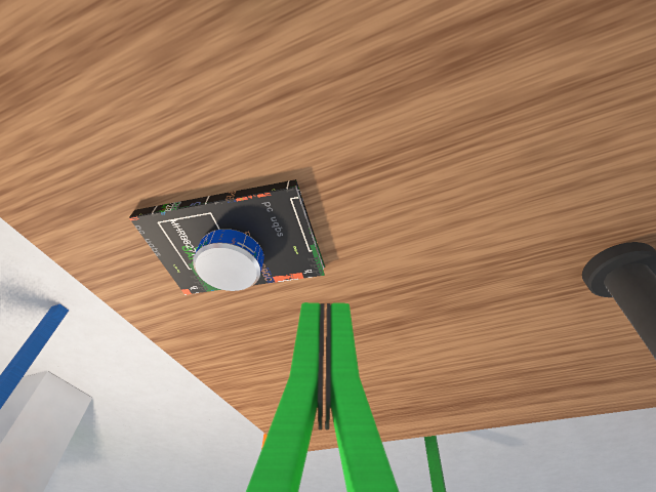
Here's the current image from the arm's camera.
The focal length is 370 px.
From the camera, how far is the book at (241,212) in centimeters?
About 45.2cm
How far from the book at (241,212) is the can at (229,259) in centimeters?
About 6.0cm
From the camera, how far is the spot at pixel (179,83) in centimeters?
About 36.9cm
Tell me the distance from the camera to the can at (229,259). Report lengths in centimeters.
About 45.7cm
Find the distance between the spot at pixel (52,69) and the camera. Report lengths in centimeters.
About 36.4cm
what depth is the spot at pixel (302,297) at
Report lengths in centimeters.
About 57.9cm
